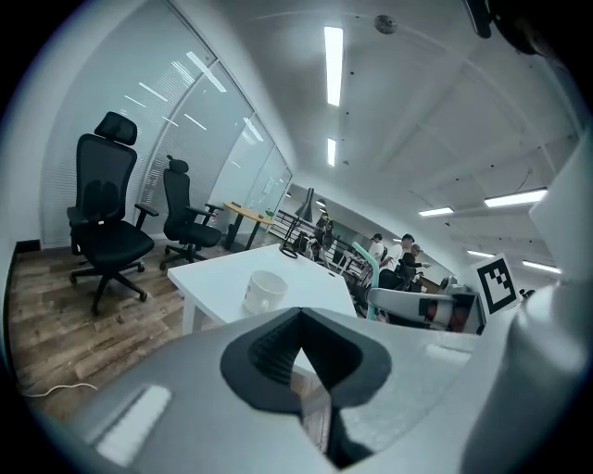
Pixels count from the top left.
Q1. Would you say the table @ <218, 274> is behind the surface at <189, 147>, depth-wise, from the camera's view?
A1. no

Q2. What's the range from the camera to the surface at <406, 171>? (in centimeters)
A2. 301.5 cm

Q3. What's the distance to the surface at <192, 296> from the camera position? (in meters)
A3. 0.267 m

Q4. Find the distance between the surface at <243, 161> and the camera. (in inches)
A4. 89.8 in

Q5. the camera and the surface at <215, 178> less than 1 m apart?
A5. no

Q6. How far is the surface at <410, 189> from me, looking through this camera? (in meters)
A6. 3.502 m

